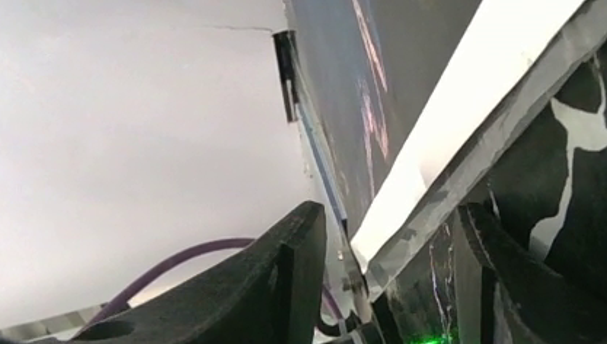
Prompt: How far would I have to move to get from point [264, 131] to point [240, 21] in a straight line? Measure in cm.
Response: ~11.9 cm

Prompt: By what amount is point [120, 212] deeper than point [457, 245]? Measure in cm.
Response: Close to 49.1 cm.

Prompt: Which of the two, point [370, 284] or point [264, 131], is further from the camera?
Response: Point [264, 131] is the more distant one.

